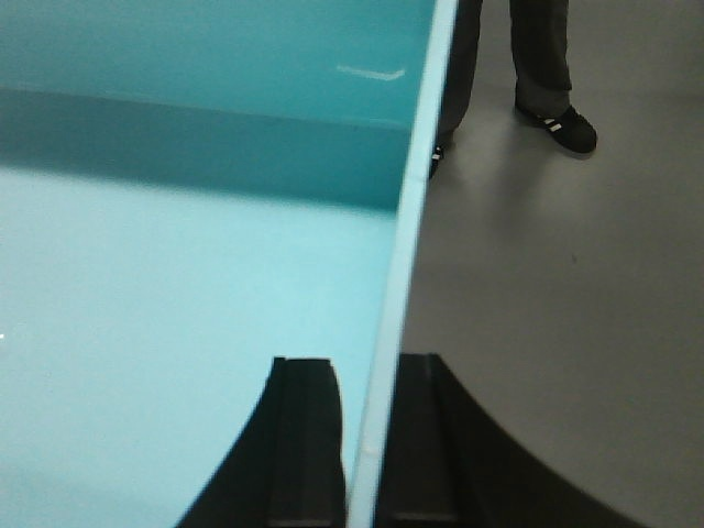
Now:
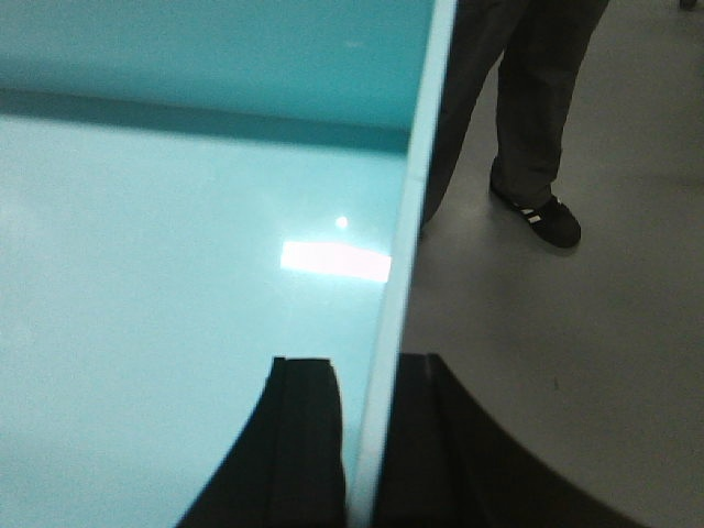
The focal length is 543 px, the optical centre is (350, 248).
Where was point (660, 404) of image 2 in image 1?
[660, 332]
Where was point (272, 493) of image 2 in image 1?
on the gripper
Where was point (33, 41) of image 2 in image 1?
out of view
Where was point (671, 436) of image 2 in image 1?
[671, 359]
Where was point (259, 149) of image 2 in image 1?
out of view
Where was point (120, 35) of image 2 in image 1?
out of view
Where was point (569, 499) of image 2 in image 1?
on the gripper
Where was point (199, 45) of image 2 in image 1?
out of view
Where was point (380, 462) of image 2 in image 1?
on the gripper
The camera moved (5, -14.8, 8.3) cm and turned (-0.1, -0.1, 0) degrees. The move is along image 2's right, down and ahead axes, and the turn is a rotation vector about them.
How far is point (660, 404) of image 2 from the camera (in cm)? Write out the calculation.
Same point in image 1: (660, 332)
Lens distortion: small
Without the rotation = (660, 332) rotated by (0.1, 0.1, 0) degrees = (661, 331)
Shift in y = 331 - 404 = -73 px
Pixels from centre = 331 - 248 = 83 px
Depth = (focal length * move down - pixels from centre * move ahead) / shift = (543 * (-14.8) - 83 * 8.3) / (-73) = (-8036.4 - 688.9) / (-73) = -8725.3 / (-73) = 119.5 cm
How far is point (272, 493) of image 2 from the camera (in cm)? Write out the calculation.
Same point in image 1: it moves with the camera, so can't triangulate
Depth by eye ~ 7.5 cm
